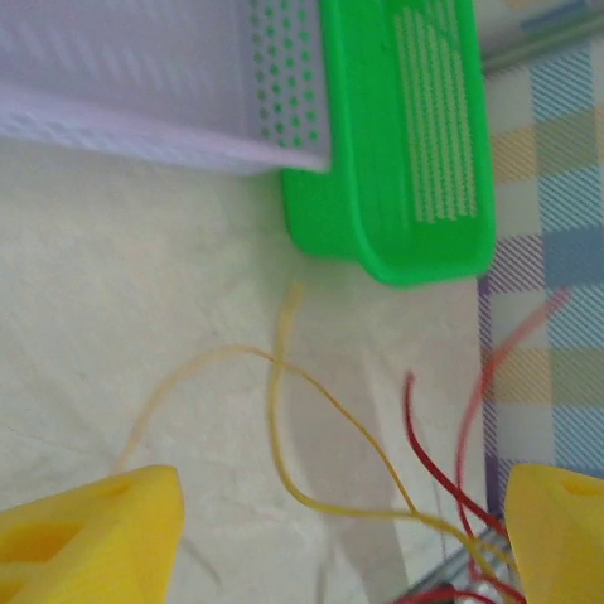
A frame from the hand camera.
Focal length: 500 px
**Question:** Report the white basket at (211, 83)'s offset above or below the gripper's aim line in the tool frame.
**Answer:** 0.058 m up

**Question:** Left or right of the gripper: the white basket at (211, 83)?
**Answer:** Left

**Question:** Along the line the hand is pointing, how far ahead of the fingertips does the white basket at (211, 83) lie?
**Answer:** 0.335 m

